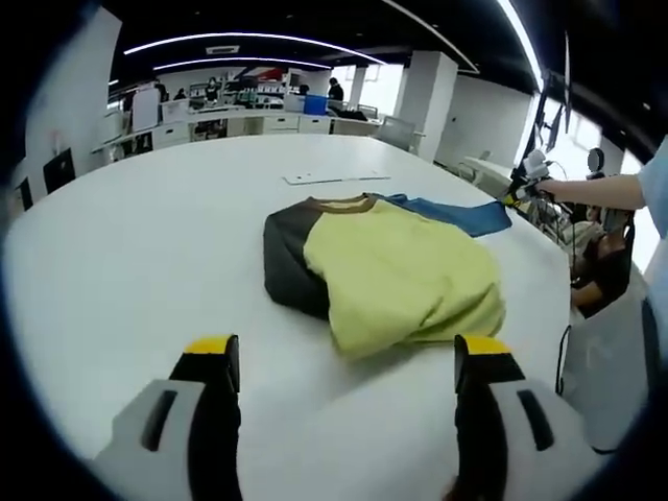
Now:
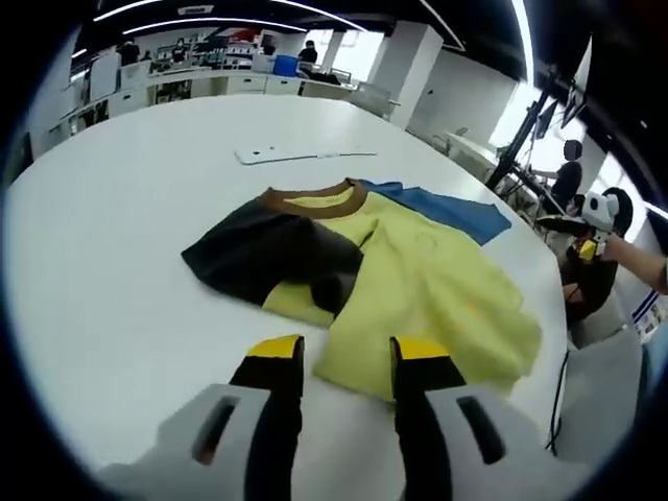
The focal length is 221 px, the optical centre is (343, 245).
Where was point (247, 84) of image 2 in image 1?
[281, 123]
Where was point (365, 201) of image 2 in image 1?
[374, 205]
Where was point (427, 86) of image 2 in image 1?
[450, 113]
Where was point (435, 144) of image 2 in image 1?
[461, 171]
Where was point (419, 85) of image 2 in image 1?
[441, 113]
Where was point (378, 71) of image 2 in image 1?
[402, 103]
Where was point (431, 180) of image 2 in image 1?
[438, 194]
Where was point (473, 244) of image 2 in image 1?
[463, 235]
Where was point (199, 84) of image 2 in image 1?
[235, 122]
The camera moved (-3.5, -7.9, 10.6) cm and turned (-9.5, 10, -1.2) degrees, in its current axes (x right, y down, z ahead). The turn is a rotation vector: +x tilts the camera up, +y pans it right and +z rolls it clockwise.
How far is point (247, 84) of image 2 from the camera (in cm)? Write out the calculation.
In image 1: (281, 123)
Lens distortion: too large to triangulate
Depth ≈ 149.6 cm
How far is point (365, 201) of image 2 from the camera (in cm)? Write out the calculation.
In image 1: (374, 205)
Lens distortion: small
With the camera's turn undone = (374, 205) rotated by (9.5, -10, 1.2) degrees = (337, 166)
Disparity in y = 166 − 201 = -35 px
Pixels from centre = 166 − 245 = -79 px
Depth = (focal length × move down − pixels from centre × move ahead) ÷ disparity = (221 × (-7.9) − (-79) × 10.6) ÷ (-35) = (-1745.9 − (-837.4)) ÷ (-35) = -908.5 ÷ (-35) = 26.0 cm
